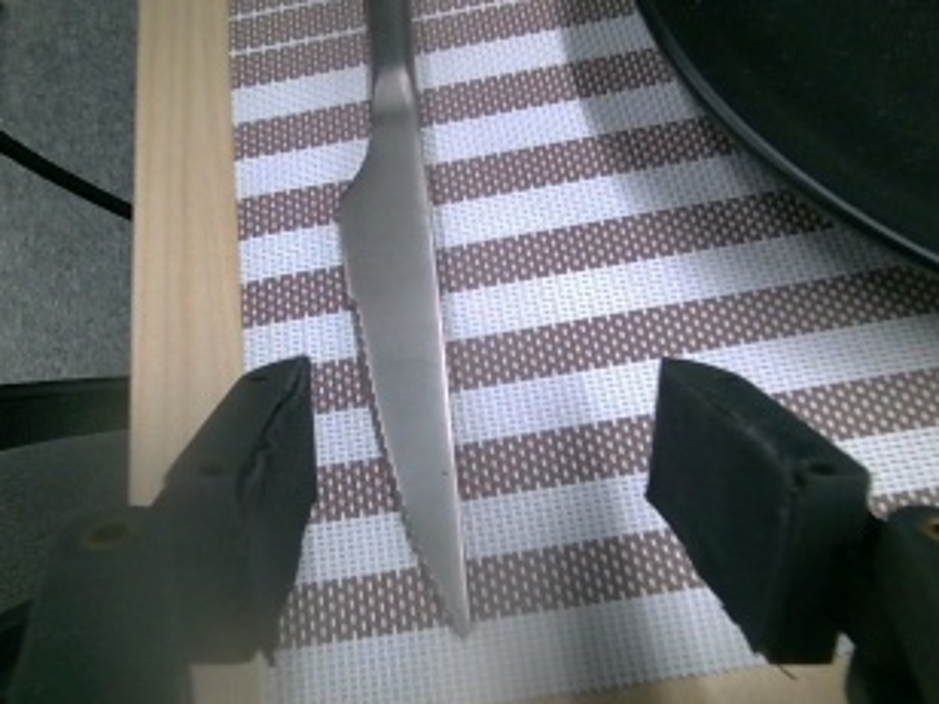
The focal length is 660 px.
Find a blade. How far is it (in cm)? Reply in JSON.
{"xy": [385, 217], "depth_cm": 15.4}
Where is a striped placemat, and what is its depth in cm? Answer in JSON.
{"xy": [635, 251], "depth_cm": 14.6}
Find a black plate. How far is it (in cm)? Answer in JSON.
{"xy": [900, 99], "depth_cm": 14.2}
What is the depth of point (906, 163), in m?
0.134
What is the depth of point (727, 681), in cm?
11.8
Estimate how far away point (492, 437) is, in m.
0.136
